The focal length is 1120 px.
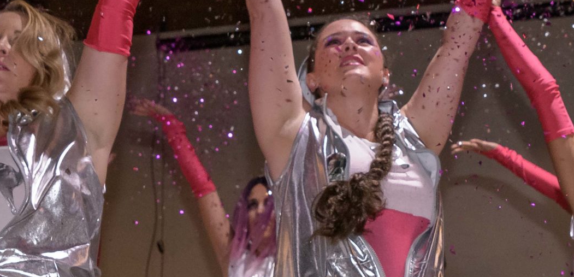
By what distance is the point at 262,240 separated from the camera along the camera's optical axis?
4.54 meters

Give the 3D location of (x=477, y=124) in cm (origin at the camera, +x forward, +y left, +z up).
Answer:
(812, -138, 10)

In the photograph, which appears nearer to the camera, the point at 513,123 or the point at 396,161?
the point at 396,161

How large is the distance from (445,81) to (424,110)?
3.3 inches

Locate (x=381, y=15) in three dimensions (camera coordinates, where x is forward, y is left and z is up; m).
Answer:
(7.75, -0.66, 0.86)

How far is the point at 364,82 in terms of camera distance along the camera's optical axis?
8.25 ft

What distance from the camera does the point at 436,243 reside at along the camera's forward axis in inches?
93.5

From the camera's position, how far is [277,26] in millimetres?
2368

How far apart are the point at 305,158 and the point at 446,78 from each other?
14.4 inches

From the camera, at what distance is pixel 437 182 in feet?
8.02

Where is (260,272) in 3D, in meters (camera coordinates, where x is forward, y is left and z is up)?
(4.41, 0.10, -0.53)

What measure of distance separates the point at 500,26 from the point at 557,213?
4991 millimetres

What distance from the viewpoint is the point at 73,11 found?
21.0ft

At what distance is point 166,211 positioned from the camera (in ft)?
28.6

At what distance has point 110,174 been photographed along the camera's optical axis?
872 cm

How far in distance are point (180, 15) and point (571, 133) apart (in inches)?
206

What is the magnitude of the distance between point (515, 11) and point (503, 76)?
0.64m

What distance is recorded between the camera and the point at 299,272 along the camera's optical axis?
7.53 ft

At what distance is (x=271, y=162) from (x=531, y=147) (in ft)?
19.1

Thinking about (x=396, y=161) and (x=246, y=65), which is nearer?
(x=396, y=161)

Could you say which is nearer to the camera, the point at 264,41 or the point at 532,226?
the point at 264,41
